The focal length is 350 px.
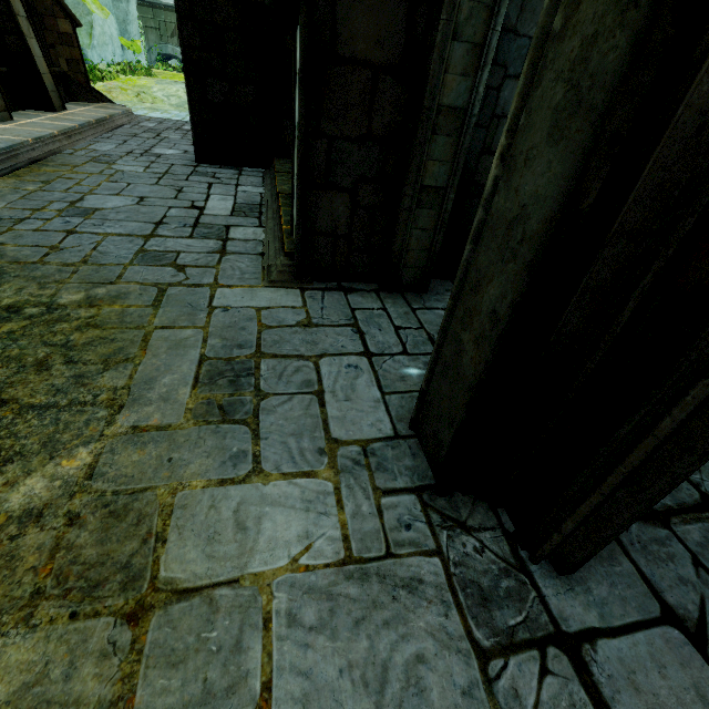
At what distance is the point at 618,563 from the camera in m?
1.97

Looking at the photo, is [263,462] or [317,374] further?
[317,374]

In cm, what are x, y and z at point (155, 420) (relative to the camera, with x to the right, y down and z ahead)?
(-131, 44, 234)

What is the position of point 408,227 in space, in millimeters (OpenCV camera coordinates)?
(574, -1354, 3785)

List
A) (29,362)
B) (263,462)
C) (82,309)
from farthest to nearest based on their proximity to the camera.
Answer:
(82,309), (29,362), (263,462)

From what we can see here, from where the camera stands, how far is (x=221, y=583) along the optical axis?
1664 mm

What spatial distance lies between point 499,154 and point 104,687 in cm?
263

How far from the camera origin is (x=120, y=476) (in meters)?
2.02

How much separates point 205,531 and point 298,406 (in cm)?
100

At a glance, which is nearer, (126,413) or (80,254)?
(126,413)

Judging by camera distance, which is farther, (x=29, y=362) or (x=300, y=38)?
(x=300, y=38)

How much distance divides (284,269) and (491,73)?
2.81 m

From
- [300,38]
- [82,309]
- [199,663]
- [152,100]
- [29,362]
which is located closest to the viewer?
[199,663]

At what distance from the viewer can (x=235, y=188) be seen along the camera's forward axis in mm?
6922

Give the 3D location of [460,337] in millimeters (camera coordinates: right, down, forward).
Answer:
(569, -92, 1908)

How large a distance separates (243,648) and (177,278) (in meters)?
3.48

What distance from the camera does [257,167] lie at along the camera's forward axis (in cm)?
853

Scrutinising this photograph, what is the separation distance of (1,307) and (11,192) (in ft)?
11.9

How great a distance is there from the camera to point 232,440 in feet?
7.56

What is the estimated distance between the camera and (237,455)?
2.21 meters

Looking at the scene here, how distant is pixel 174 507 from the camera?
1.91 m

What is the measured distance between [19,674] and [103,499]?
0.71m

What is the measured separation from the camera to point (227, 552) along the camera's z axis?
1.77m
